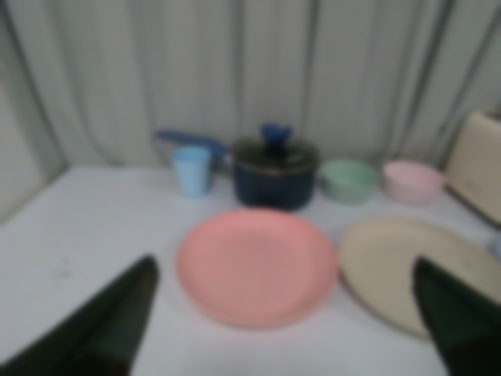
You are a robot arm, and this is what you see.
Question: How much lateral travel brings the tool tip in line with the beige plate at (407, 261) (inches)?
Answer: 8.9 inches right

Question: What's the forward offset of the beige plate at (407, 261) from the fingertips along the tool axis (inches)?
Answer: about 10.7 inches

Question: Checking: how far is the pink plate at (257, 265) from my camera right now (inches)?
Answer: about 18.1 inches

